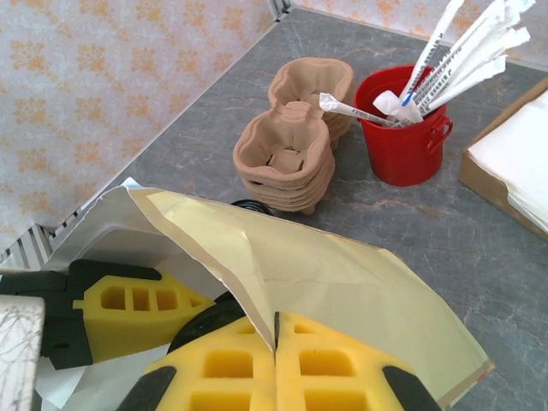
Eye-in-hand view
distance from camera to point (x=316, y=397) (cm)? 5.8 cm
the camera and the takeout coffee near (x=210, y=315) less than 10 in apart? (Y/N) Y
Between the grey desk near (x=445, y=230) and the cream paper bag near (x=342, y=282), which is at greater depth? the grey desk
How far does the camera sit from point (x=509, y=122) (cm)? 37.0 cm
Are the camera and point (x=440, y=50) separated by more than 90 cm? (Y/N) N
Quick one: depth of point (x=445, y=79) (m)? 0.302 m
